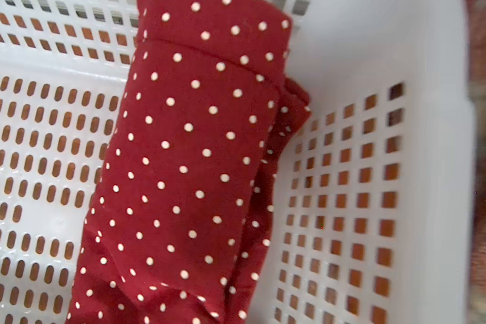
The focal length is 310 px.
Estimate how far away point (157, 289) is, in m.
0.145
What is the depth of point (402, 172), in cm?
11.6
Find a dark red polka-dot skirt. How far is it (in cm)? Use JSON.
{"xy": [189, 179], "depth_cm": 14.8}
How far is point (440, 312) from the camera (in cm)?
9.9
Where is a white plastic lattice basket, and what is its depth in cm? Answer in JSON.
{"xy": [445, 53], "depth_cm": 10.9}
